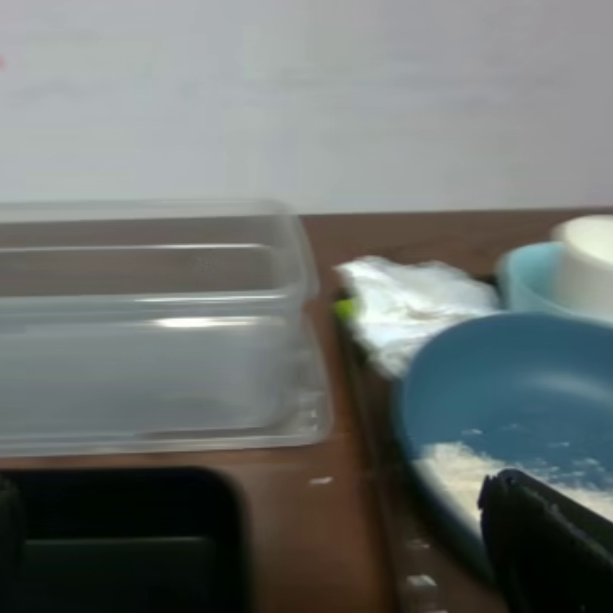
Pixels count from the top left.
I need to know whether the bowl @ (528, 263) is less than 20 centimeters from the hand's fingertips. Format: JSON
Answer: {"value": false}
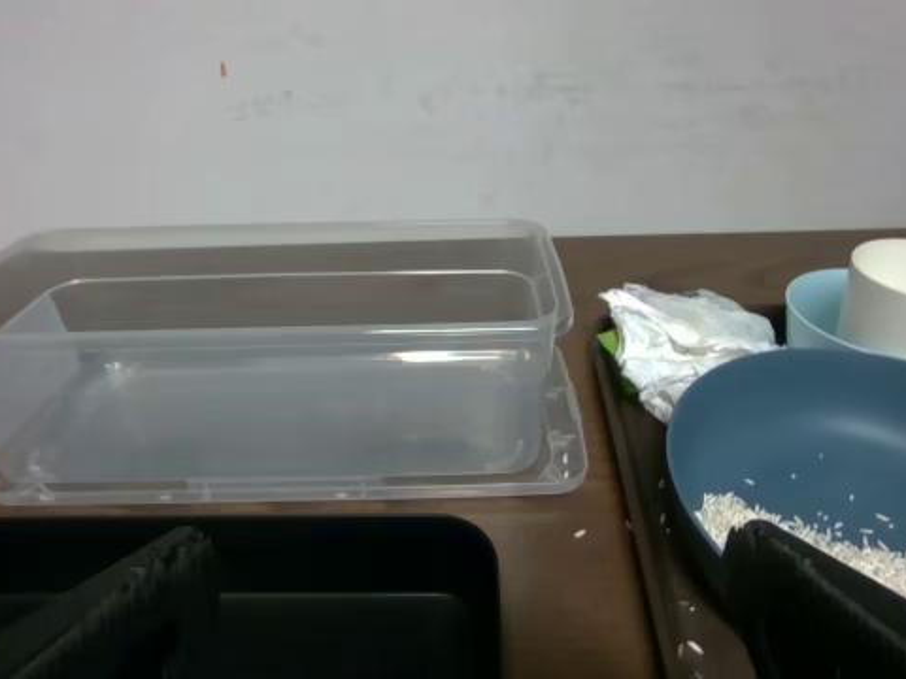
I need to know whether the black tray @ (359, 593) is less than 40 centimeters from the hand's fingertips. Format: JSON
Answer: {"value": true}
